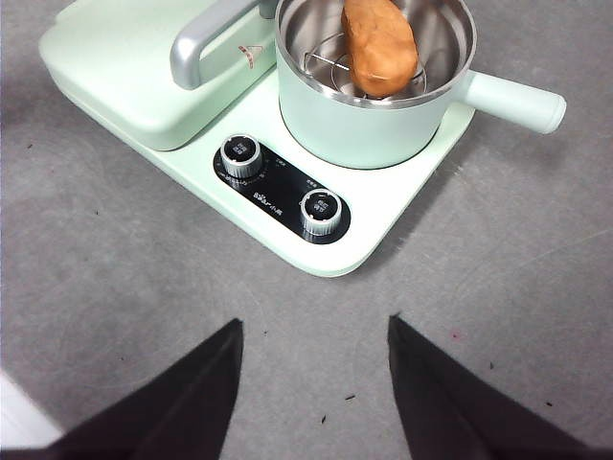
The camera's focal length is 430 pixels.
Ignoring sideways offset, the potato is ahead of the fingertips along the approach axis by 10.2 inches.
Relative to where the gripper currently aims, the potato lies 2.0 inches to the right and 3.3 inches up.
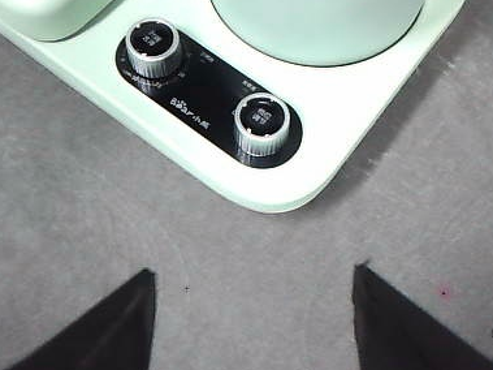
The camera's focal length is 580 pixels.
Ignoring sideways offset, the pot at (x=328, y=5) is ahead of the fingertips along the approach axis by 8.7 inches.
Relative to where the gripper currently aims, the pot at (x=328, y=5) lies 1.6 inches to the right and 1.1 inches up.
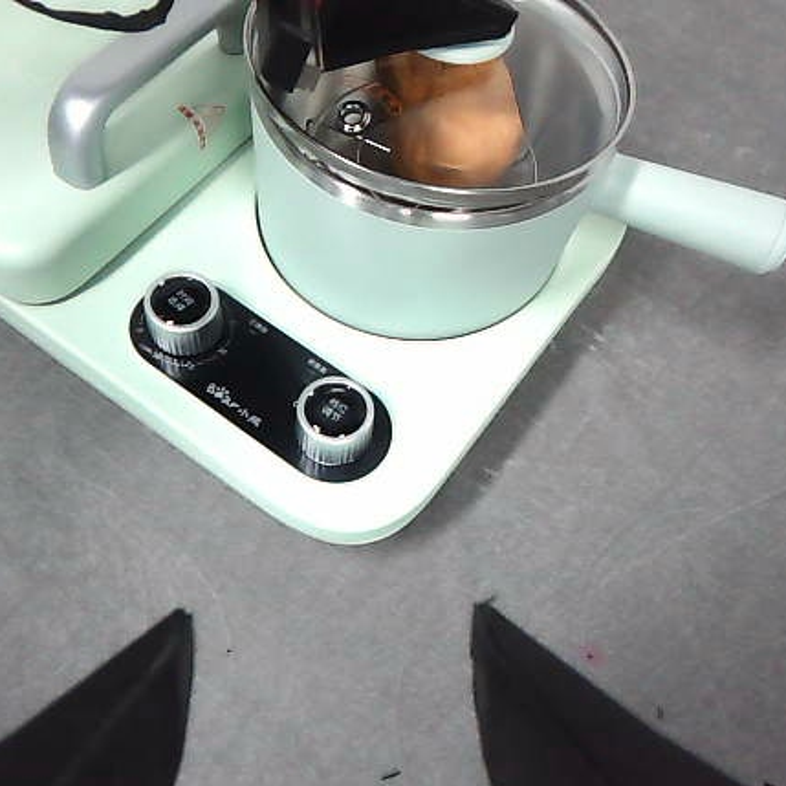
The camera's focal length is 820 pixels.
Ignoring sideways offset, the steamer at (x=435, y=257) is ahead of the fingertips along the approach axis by 8.8 inches.
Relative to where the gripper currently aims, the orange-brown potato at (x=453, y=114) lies 2.0 inches to the right and 2.9 inches up.
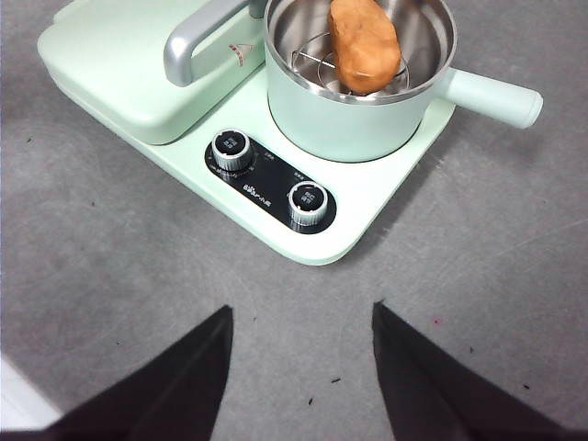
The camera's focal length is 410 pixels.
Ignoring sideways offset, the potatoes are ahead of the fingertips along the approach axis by 10.2 inches.
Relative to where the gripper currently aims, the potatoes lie 2.0 inches to the right and 3.3 inches up.
